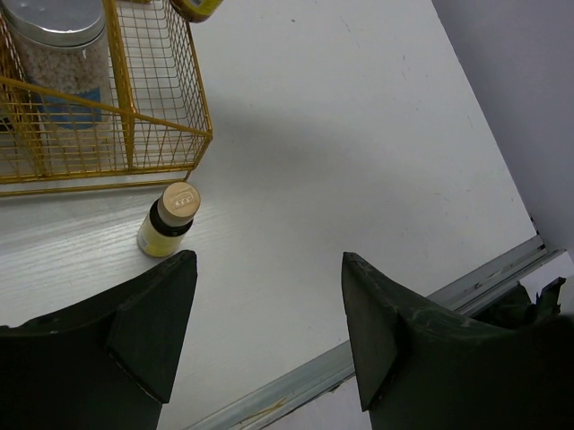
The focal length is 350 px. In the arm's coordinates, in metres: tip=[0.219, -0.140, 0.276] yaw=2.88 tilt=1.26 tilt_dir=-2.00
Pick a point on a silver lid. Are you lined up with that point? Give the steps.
Silver lid: at (56, 22)
Going straight down, the gripper lands at: (166, 306)
Gap right in the image ≈ -0.112 m
Gap up in the image ≈ 0.152 m
Image right, in the arm's axes = (cos(yaw), sin(yaw)) = (cos(2.88), sin(2.88)) = (-0.966, 0.259)
Image up, in the arm's axes = (-sin(yaw), cos(yaw)) = (-0.259, -0.966)
Move = gap right × image right + gap up × image up = -0.112 × (-0.966, 0.259) + 0.152 × (-0.259, -0.966) = (0.069, -0.176) m
New position = tip + move = (0.219, -0.140) + (0.069, -0.176) = (0.288, -0.316) m
Length of the move = √(0.069² + (-0.176)²) = 0.189 m
Lined up (within 0.02 m)? 0.189 ≥ 0.02, so no
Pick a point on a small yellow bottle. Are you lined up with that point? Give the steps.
Small yellow bottle: at (168, 221)
Going straight down, the gripper lands at: (166, 306)
Gap right in the image ≈ -0.024 m
Gap up in the image ≈ 0.052 m
Image right, in the arm's axes = (cos(yaw), sin(yaw)) = (cos(2.88), sin(2.88)) = (-0.966, 0.259)
Image up, in the arm's axes = (-sin(yaw), cos(yaw)) = (-0.259, -0.966)
Move = gap right × image right + gap up × image up = -0.024 × (-0.966, 0.259) + 0.052 × (-0.259, -0.966) = (0.010, -0.056) m
New position = tip + move = (0.219, -0.140) + (0.010, -0.056) = (0.229, -0.196) m
Length of the move = √(0.010² + (-0.056)²) = 0.057 m
Lined up (within 0.02 m)? 0.057 ≥ 0.02, so no
